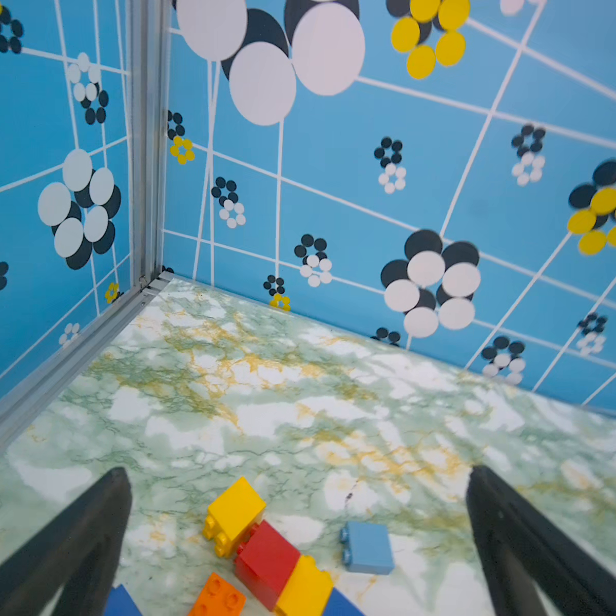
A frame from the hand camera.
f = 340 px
Input: how far left-right is the yellow brick near (236, 512) relative to the hand
Tell me briefly.
Output: 45 millimeters to the left, more or less.
Input: What movement along the gripper's own three axes takes its tips to the red brick near (267, 554)? Answer in a sentence.
Output: Shift 19 millimeters to the left, 203 millimeters down and 89 millimeters forward.
Input: Say the depth of the yellow brick near (236, 512). Tell me briefly.
Output: Depth: 285 millimeters.
Input: I'm trying to aim at the pale blue brick near (367, 546) — tell me the sideways and up/down shift. Answer in a sentence.
Output: That's 66 millimeters to the right and 236 millimeters down.
Input: What's the along-axis gap between the gripper tips and the pale blue brick near (367, 546)? Tell me briefly.
Output: 111 millimeters more.
